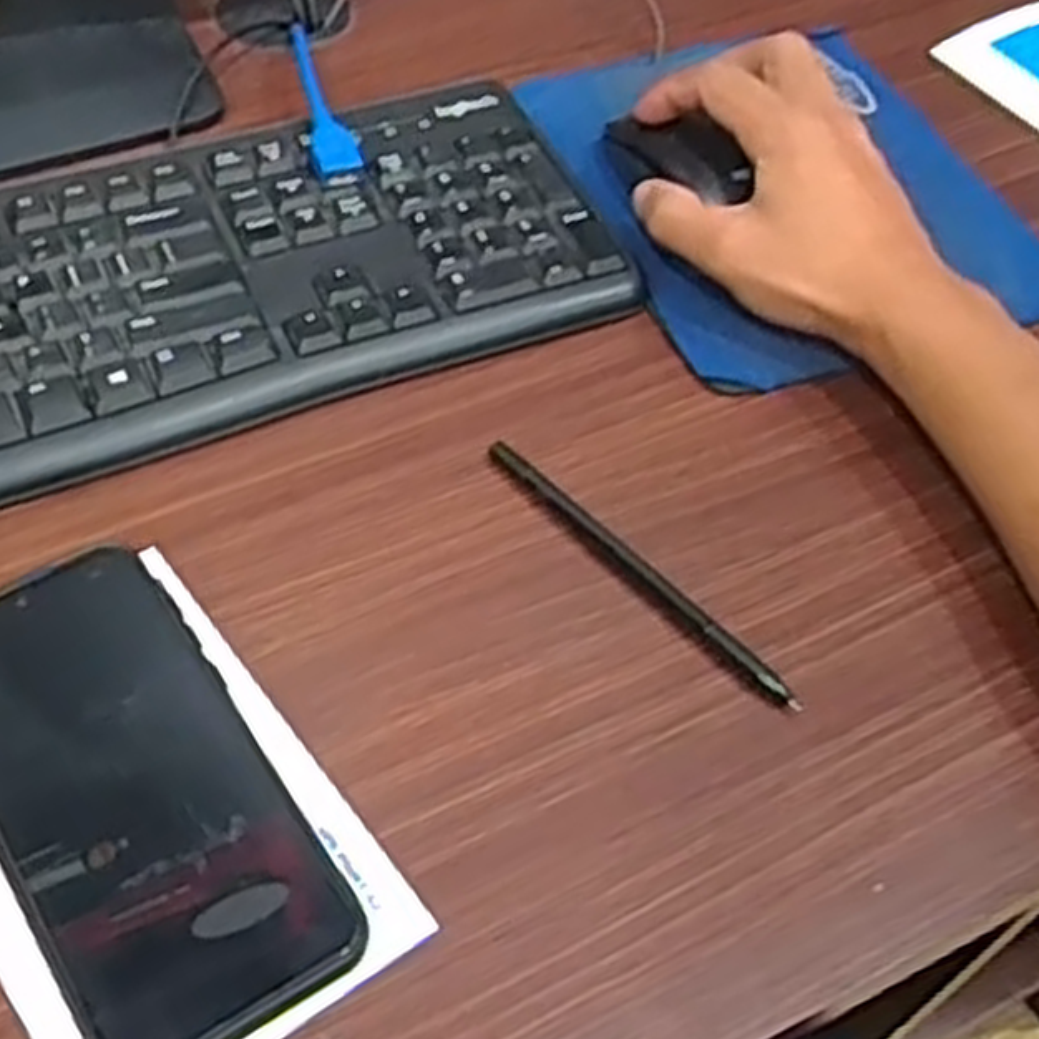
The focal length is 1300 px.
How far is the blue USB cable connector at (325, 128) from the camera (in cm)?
55.6
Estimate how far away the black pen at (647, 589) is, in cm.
43.8
